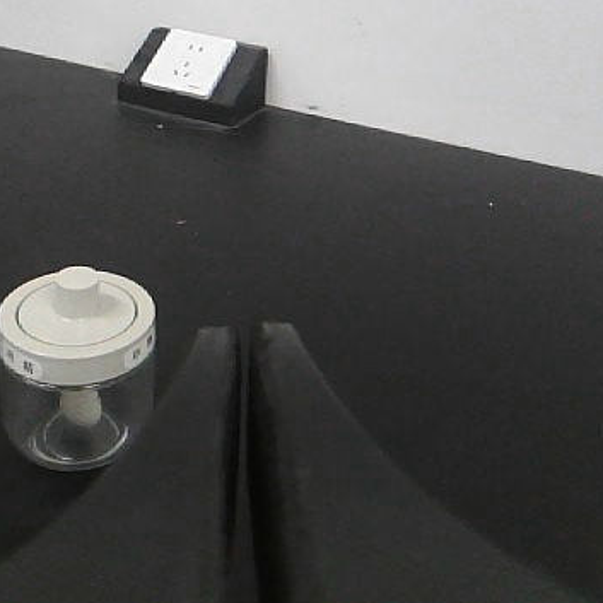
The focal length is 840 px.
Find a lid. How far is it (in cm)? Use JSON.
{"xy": [76, 325], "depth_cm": 42.6}
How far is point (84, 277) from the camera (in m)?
0.43
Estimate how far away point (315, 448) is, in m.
0.08
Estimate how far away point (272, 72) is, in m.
0.95
